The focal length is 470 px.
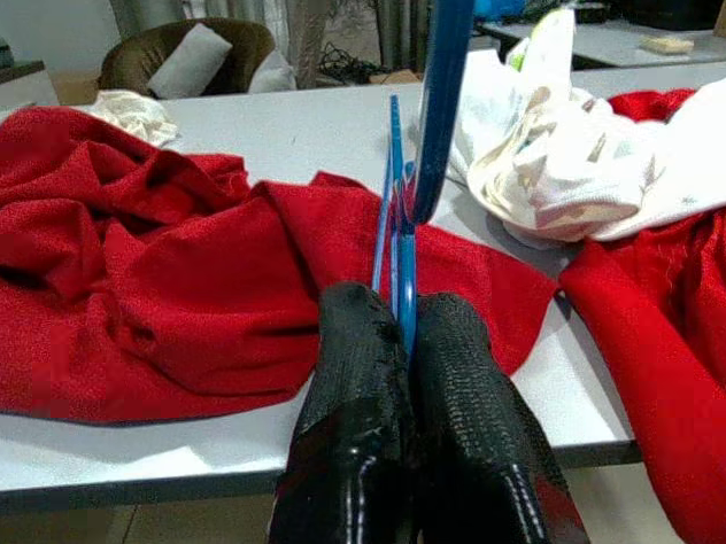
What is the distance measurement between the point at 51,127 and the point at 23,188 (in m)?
0.056

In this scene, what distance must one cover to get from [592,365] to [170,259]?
0.207 meters

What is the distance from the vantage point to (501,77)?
0.414 metres

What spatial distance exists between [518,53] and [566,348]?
14.04 inches

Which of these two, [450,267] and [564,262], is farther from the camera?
[564,262]

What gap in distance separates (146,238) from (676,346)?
0.306m

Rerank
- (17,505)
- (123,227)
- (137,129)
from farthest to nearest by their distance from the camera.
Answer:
(137,129)
(123,227)
(17,505)

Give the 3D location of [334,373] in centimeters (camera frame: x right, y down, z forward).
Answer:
(-0.4, 1.5, 6.7)

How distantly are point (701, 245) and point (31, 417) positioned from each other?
0.356 meters

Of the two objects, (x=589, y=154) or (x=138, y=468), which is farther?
(x=589, y=154)

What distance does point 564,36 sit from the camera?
1.478 feet

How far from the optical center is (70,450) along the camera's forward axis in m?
0.201

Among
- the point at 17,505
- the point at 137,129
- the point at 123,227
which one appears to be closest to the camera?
the point at 17,505

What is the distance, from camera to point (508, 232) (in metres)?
0.342

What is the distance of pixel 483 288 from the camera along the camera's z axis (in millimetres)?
239

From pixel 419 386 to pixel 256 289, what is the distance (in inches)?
5.85

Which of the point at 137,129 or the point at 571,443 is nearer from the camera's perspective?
the point at 571,443

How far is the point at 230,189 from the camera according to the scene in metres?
0.383

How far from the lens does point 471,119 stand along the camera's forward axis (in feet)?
1.354

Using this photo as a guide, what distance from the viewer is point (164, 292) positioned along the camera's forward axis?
0.207m

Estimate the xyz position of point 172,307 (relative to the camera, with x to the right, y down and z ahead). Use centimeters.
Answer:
(-8.4, 1.5, 20.5)

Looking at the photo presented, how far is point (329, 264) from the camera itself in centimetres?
20.4

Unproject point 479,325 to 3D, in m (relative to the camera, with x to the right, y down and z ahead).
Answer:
(0.021, 0.009, 0.082)
